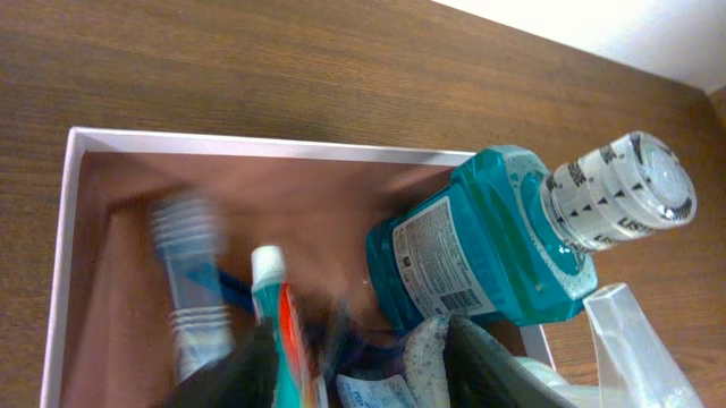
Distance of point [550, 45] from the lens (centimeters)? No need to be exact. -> Approximately 50cm.
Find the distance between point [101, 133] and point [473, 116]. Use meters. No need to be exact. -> Approximately 0.32m.
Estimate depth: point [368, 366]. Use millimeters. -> Approximately 169mm.
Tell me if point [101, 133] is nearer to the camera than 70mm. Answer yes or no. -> No.
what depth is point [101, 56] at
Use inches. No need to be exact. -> Approximately 9in.
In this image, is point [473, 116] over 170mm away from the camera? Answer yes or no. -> Yes.
